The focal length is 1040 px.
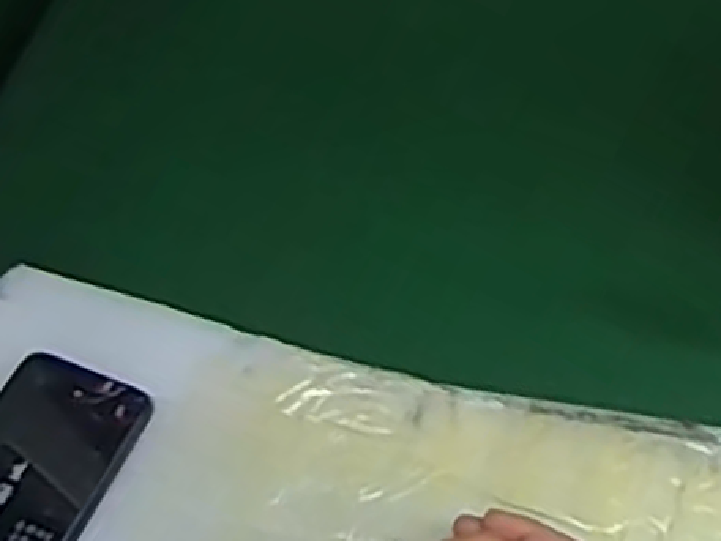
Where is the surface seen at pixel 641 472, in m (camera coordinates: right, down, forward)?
(0.145, 0.102, 0.526)

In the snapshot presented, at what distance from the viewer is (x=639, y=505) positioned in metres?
0.52

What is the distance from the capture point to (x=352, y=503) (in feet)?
1.78

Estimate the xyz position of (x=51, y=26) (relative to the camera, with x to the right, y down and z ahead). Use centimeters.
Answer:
(-20.6, -17.1, 74.4)

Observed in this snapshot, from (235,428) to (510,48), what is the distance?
374mm

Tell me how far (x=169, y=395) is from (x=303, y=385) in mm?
69

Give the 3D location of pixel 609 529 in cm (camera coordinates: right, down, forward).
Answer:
(12.6, 12.7, 51.6)

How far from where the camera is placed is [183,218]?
0.77 m

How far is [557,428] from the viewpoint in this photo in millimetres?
544

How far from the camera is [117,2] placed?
2.465 feet

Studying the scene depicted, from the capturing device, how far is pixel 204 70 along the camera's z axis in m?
0.75

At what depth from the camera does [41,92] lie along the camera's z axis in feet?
2.38

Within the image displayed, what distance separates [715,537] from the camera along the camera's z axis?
1.658ft

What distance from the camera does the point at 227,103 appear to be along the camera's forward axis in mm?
764
